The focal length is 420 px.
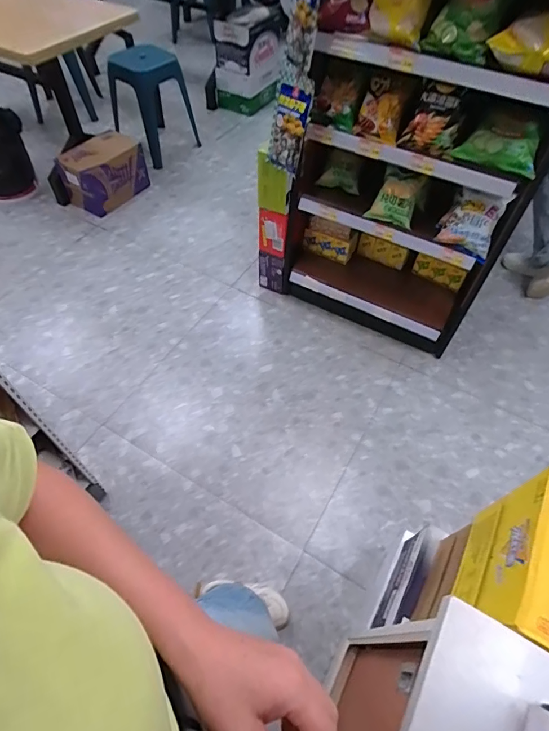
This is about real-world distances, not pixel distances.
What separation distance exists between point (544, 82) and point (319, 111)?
0.598 m

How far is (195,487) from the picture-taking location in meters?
1.316

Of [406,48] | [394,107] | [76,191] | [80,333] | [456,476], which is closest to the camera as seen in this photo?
[406,48]

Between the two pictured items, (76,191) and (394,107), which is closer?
(394,107)

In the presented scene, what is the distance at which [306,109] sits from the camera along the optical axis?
1263 millimetres

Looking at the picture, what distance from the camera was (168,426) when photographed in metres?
1.439

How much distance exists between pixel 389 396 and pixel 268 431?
0.475 metres

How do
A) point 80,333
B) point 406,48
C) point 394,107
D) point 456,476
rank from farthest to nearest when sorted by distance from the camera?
point 80,333, point 456,476, point 394,107, point 406,48

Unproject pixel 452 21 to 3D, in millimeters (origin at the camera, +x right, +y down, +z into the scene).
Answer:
(452, -874, 1053)

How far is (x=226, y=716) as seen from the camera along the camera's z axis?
0.919 ft

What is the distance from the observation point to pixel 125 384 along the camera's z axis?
4.980 feet

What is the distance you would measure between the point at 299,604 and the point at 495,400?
1010 millimetres

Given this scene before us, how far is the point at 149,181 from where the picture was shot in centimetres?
233.0

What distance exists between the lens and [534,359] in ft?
5.542

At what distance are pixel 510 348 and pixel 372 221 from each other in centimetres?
82.2

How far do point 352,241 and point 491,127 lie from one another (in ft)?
1.990

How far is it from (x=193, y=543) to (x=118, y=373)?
0.681 m

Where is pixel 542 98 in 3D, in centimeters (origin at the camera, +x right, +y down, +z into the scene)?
(67.7, -67.6, 104.9)

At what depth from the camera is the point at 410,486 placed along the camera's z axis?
133.6 centimetres

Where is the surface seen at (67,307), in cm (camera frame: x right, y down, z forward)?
(-85.3, -24.0, 171.1)

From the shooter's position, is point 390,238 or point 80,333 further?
point 80,333

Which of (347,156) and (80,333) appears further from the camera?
(80,333)

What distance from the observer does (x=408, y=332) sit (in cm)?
159.0
